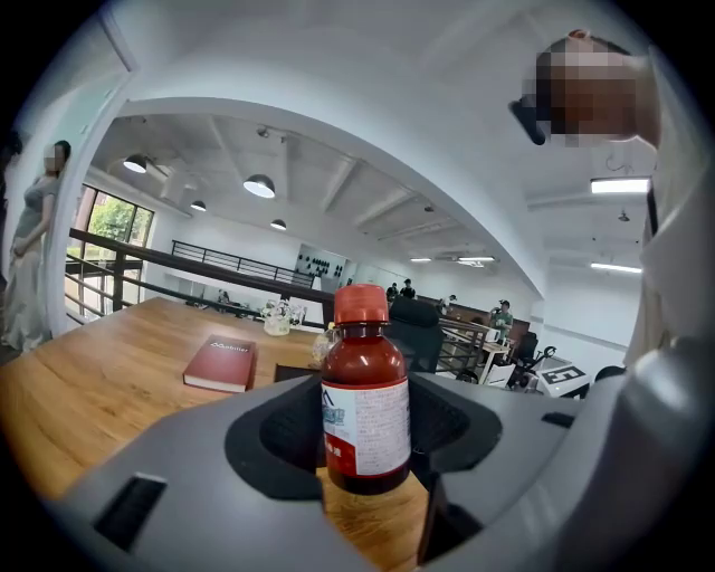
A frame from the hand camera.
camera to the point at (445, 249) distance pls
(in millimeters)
5215 mm.
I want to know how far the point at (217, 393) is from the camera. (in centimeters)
29 cm.
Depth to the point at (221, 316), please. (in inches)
27 in.
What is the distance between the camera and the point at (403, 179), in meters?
1.32 m.
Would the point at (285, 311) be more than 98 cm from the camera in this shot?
No.
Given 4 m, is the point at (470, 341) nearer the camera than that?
Yes.
